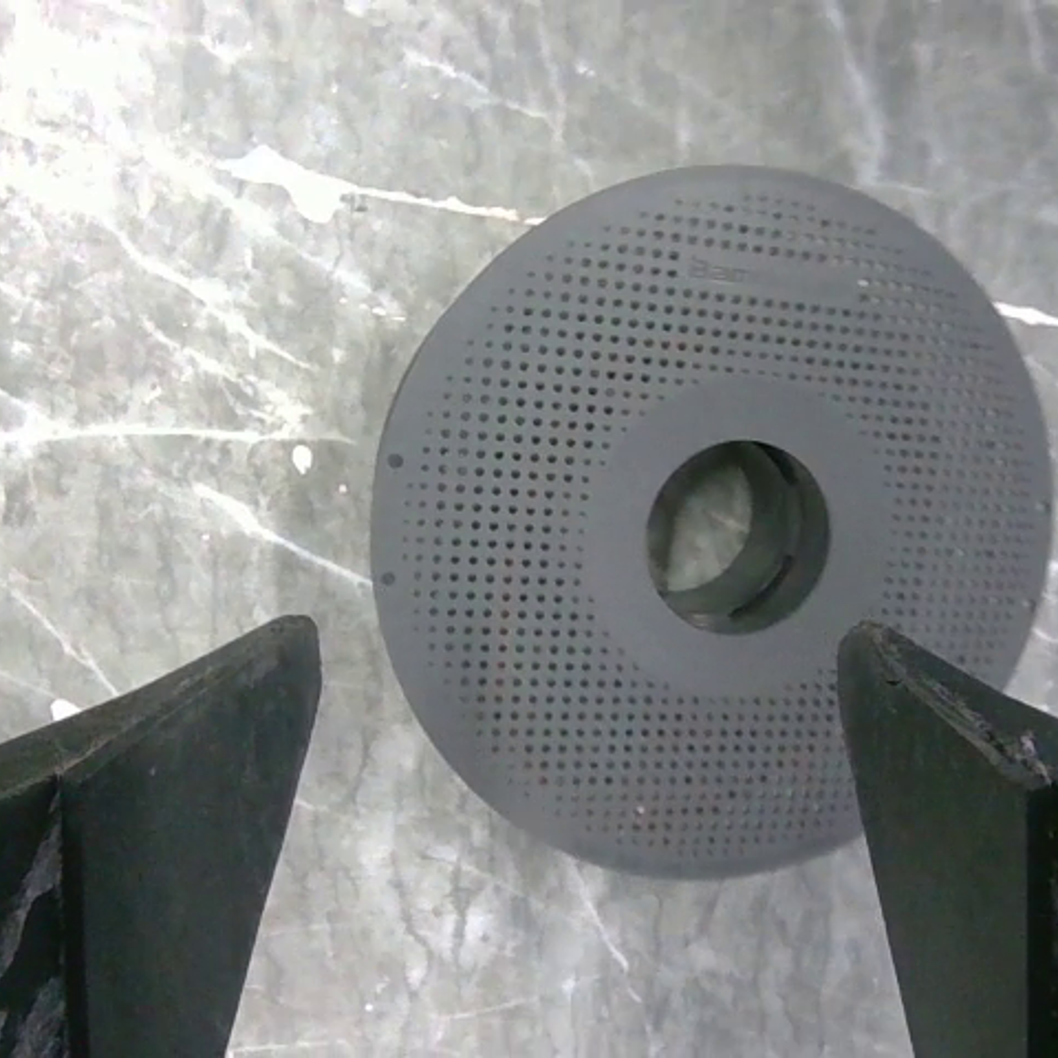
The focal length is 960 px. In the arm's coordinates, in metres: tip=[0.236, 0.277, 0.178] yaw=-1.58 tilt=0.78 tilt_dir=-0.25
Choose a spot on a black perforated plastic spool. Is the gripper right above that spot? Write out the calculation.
Black perforated plastic spool: at (730, 307)
Spot straight below the gripper: (503, 551)
Offset right in the picture ≈ 0.061 m
Offset up in the picture ≈ 0.065 m
Picture right, in the arm's axes = (cos(yaw), sin(yaw)) = (cos(-1.58), sin(-1.58)) = (-0.009, -1.000)
Picture up, in the arm's axes = (-sin(yaw), cos(yaw)) = (1.000, -0.009)
Move = offset right × picture right + offset up × picture up = 0.061 × (-0.009, -1.000) + 0.065 × (1.000, -0.009) = (0.064, -0.062) m
Target = tip + move = (0.236, 0.277) + (0.064, -0.062) = (0.300, 0.215) m
Length of the move = √(0.064² + (-0.062)²) = 0.089 m
Lined up (within 0.02 m)? 0.089 ≥ 0.02, so no
